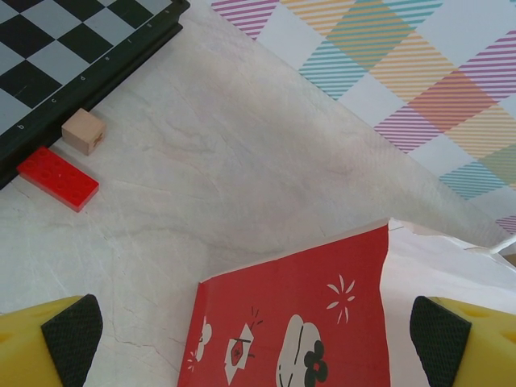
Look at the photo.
1. In the camera view, which horizontal direction from the gripper is the wooden cube at <85, 131> in?
A: right B: left
B
2. Judging by the picture, is the red brick at <59, 178> right of the gripper or left of it?
A: left B: right
A
